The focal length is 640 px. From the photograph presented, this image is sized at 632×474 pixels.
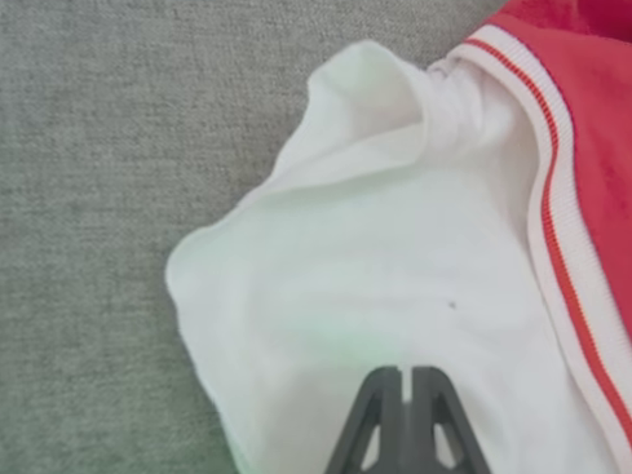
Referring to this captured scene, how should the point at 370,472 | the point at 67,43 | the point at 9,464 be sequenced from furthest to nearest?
the point at 67,43, the point at 9,464, the point at 370,472

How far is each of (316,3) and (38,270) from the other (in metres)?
0.090

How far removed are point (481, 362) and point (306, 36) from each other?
0.087 metres

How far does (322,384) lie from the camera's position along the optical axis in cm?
11.0

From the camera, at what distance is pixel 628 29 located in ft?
0.548

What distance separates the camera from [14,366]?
0.365 feet

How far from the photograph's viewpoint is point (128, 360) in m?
0.116

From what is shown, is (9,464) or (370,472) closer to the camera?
(370,472)

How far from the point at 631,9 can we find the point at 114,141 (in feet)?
0.442

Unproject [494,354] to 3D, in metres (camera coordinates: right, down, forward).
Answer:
(0.035, 0.023, 0.121)

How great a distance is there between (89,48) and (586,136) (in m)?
0.111

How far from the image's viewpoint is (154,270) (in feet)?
0.403

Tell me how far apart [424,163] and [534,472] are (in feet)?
0.215

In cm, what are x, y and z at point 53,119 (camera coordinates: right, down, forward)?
(-4.9, -2.2, 13.0)

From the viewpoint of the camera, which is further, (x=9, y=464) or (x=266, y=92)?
(x=266, y=92)

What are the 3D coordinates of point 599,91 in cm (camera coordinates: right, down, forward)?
(7.2, -3.8, 15.5)

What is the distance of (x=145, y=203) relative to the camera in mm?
127

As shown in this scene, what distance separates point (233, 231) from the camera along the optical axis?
11.9 centimetres

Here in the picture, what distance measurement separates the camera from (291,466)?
0.350 ft

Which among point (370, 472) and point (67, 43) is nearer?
point (370, 472)

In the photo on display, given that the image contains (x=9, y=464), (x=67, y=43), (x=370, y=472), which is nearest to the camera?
(x=370, y=472)

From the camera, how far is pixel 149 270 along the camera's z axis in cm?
12.3
